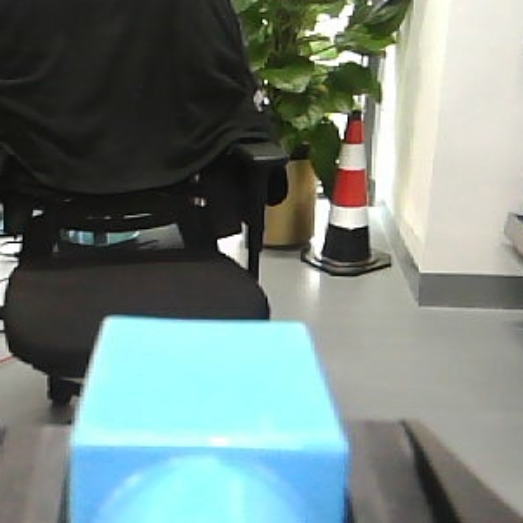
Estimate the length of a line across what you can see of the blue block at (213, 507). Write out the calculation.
True size ~ 2.9 cm
Edge pixels: (66, 507), (348, 507)
Apparent size = 348 - 66 = 282 px
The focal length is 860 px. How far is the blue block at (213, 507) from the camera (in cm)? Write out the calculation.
Depth = focal length * true size / apparent size = 860 * 2.9 / 282 = 8.8 cm
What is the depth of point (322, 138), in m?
2.788
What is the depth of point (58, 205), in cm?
182.9
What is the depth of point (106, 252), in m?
1.856
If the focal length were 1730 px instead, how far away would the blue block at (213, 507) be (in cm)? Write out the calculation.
Depth = focal length * true size / apparent size = 1730 * 2.9 / 282 = 17.8 cm
